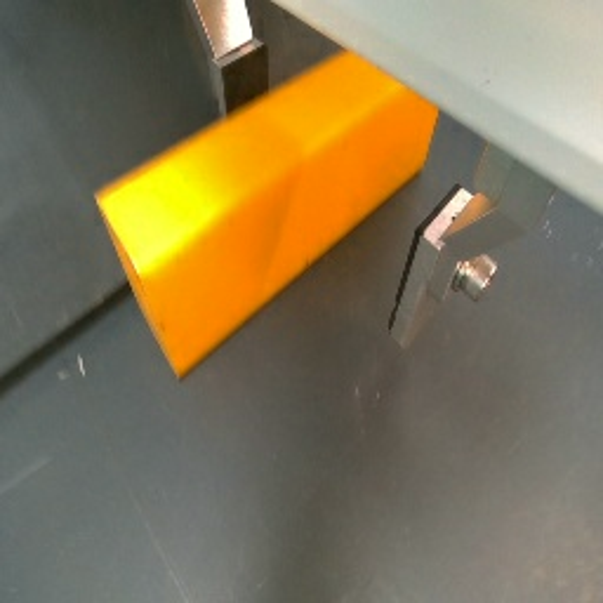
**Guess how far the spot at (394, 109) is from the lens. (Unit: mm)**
151 mm

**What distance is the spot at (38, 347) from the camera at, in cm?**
13.9 cm

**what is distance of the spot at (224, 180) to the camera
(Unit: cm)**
12.0 cm

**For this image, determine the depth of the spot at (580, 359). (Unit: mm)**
149 mm

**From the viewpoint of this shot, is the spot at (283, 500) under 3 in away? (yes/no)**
No

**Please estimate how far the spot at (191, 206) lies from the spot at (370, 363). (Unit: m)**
0.081 m

